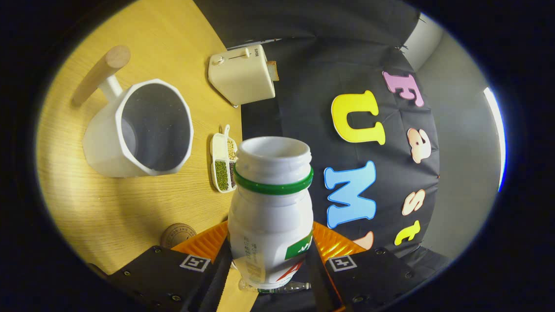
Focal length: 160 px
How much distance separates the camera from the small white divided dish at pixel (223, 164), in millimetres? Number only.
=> 427
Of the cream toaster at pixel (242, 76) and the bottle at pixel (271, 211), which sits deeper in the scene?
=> cream toaster
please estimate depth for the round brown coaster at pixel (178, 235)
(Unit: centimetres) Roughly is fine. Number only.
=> 20
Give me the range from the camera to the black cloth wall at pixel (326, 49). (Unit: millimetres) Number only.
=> 849
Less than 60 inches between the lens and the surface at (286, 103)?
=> yes
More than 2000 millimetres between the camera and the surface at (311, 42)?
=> no
